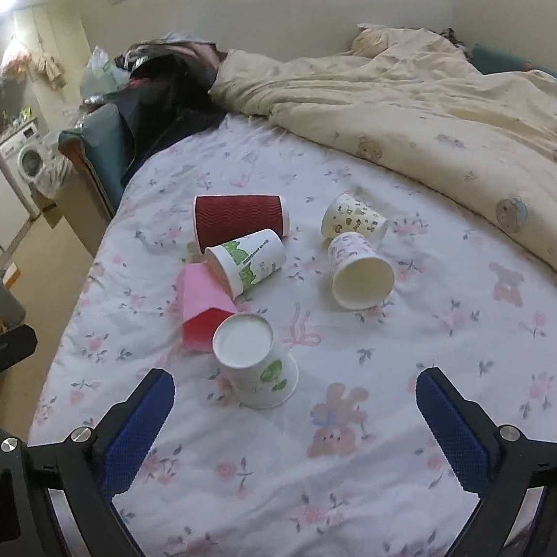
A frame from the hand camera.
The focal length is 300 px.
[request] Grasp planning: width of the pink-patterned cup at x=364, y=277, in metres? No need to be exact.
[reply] approximately 0.06 metres
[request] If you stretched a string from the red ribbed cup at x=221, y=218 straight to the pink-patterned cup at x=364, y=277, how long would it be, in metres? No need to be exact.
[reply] approximately 0.20 metres
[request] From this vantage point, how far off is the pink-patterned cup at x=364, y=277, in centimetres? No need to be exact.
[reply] approximately 31 centimetres
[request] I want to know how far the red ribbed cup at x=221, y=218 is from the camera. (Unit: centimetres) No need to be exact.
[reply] approximately 38 centimetres
